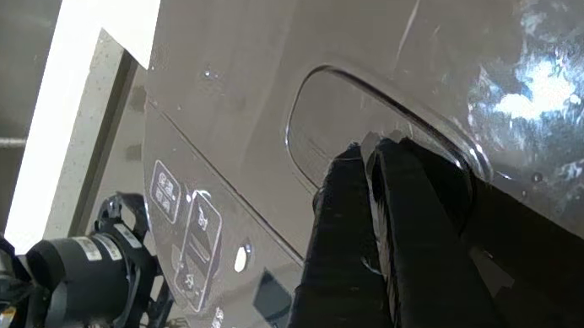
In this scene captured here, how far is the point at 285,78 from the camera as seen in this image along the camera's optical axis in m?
0.163

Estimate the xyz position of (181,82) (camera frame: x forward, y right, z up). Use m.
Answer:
(0.207, -0.041, 0.030)

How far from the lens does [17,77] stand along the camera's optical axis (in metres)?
1.131

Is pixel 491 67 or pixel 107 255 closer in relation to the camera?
pixel 491 67

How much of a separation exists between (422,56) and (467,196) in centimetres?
3.4

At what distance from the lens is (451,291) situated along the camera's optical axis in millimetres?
85

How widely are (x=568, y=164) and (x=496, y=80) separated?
0.023m

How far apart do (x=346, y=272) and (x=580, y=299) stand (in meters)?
0.049

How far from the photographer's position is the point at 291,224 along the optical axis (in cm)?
16.5

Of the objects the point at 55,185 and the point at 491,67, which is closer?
the point at 491,67

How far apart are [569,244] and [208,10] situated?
13.8 centimetres

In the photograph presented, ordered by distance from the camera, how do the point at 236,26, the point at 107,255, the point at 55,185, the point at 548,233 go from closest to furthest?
the point at 548,233 < the point at 236,26 < the point at 107,255 < the point at 55,185

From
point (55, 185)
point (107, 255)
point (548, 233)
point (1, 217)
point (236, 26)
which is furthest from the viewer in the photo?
point (1, 217)

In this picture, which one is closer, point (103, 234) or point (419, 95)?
point (419, 95)

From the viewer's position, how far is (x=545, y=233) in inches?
4.17

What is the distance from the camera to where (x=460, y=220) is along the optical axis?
12.1 cm

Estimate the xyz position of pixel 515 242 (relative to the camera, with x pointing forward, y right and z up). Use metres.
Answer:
(0.111, 0.047, -0.017)

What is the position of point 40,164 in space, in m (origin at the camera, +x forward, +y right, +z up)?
(0.757, -0.335, -0.001)

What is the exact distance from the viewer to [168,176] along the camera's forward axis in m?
0.221

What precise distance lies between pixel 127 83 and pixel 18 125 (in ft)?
1.926

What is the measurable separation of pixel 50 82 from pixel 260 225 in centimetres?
63.5

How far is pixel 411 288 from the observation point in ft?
0.282

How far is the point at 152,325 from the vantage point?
54.2cm
